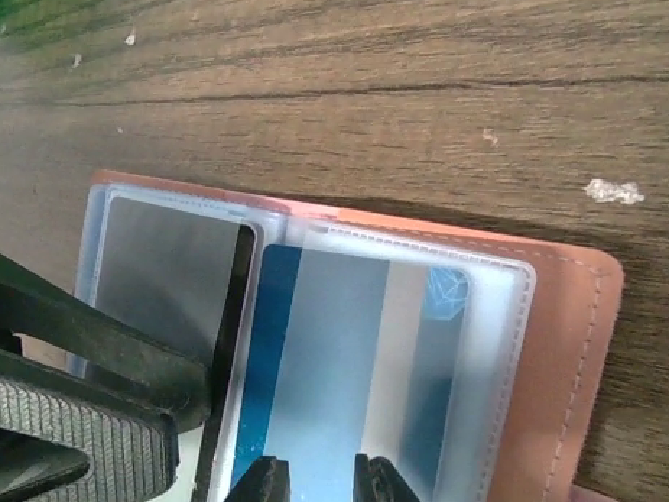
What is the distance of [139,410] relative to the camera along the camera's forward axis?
0.336ft

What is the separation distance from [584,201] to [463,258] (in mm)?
24

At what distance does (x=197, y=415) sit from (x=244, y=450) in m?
0.01

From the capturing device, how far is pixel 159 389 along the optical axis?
5.38 inches

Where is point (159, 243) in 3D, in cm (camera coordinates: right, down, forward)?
(-4.8, -0.2, 15.3)

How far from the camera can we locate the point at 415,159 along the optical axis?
0.410 feet

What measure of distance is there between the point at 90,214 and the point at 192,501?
9.0 centimetres

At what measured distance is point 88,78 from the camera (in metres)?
0.20

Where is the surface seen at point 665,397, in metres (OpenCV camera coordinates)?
(0.055, 0.024, 0.094)

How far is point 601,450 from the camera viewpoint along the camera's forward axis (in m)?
0.10

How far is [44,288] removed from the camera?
0.461 ft

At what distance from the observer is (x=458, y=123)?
0.393 ft

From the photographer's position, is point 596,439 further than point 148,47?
No

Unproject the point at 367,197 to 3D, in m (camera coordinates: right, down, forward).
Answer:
(0.008, -0.012, 0.131)

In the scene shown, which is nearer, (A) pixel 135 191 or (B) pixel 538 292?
(B) pixel 538 292

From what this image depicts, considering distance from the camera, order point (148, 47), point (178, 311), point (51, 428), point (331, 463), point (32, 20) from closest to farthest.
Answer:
1. point (51, 428)
2. point (331, 463)
3. point (178, 311)
4. point (148, 47)
5. point (32, 20)

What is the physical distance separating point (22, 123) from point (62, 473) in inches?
7.03

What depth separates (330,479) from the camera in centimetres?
11.9

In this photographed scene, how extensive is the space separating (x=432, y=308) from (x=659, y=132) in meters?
0.05

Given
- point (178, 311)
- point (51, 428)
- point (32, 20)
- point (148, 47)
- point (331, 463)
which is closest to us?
point (51, 428)

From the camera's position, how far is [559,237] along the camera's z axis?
0.348 ft

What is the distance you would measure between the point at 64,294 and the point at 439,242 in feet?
0.32
